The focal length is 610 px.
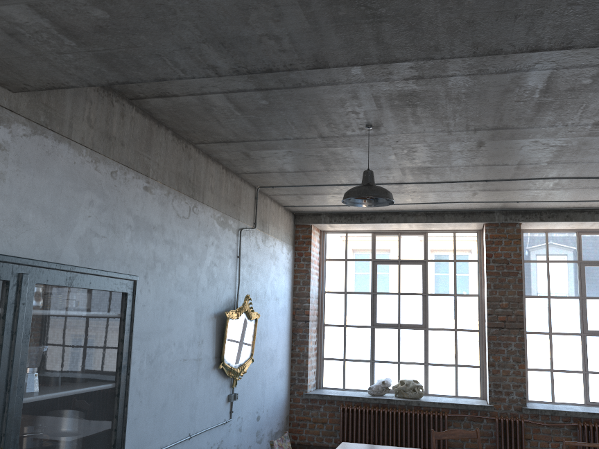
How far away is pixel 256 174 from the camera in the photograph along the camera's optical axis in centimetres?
804

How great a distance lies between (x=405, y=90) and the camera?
16.4 feet

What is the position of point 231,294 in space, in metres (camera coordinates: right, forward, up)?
(-0.86, 7.84, -0.90)

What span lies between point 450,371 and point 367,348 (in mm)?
1470

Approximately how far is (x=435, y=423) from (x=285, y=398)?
2.42 m

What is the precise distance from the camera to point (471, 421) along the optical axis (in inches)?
383

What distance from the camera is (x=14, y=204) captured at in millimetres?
3982

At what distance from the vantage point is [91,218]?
4.82 meters

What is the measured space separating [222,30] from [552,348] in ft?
30.0

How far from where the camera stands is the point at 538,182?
8039 mm

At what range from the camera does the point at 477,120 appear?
5.68 metres

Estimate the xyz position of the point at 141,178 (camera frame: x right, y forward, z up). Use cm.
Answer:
(-145, 560, 42)

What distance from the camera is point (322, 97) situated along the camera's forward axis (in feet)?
17.1

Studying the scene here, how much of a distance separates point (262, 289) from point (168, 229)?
3.17 m

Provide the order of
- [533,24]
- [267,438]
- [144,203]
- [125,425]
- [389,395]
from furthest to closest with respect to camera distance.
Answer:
[389,395]
[267,438]
[144,203]
[125,425]
[533,24]

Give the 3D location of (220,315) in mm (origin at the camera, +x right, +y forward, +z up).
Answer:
(-956, 7471, -1106)

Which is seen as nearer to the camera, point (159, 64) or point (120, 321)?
point (159, 64)

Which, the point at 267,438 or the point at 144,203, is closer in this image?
the point at 144,203

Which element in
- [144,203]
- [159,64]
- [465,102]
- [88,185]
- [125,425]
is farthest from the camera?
[144,203]

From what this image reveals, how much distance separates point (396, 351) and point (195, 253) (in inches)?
213

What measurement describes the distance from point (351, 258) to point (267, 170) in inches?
160

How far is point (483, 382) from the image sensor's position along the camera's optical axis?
10447 mm

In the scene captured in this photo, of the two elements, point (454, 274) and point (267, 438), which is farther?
point (454, 274)
